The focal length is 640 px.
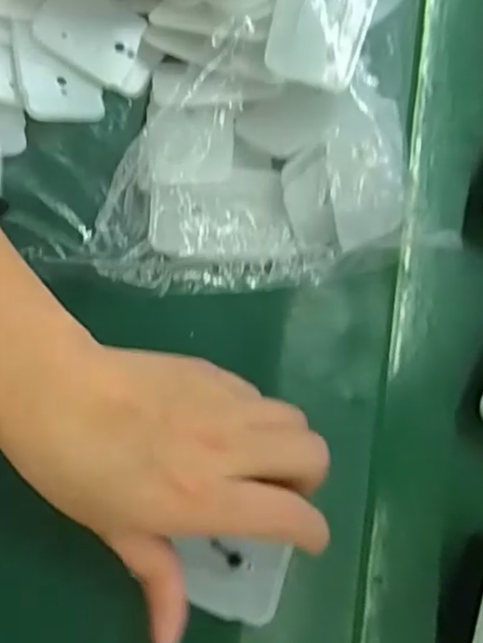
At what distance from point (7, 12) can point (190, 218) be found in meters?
0.156

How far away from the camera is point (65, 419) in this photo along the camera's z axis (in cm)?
24.0

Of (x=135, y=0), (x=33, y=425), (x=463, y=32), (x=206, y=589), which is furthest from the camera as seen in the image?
(x=463, y=32)

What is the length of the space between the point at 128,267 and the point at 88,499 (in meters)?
0.112

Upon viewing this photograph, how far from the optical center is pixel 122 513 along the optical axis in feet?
0.799

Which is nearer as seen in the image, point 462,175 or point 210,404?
point 210,404

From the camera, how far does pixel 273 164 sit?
1.037 feet

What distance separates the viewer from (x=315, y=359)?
329 mm

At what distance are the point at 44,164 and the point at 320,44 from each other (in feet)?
0.509

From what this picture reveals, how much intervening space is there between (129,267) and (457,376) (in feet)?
0.591

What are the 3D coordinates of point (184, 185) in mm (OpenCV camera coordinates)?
(-29, -67, 308)

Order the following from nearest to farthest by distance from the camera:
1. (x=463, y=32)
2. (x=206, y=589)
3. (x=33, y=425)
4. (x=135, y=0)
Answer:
(x=33, y=425) → (x=206, y=589) → (x=135, y=0) → (x=463, y=32)

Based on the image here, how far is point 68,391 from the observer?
243mm

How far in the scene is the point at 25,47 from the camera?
32.6cm

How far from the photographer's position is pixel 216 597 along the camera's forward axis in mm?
296

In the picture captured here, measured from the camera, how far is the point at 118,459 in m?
0.242

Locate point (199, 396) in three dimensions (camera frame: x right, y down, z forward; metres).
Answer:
(-0.018, 0.029, 0.259)

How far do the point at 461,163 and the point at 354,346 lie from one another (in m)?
0.127

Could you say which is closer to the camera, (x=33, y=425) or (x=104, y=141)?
(x=33, y=425)

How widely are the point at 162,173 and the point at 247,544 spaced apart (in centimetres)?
17.8

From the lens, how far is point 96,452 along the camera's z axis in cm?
24.2

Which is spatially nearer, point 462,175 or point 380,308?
point 380,308

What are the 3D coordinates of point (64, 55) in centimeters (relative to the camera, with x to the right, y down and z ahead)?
(-9.7, -14.6, 33.1)
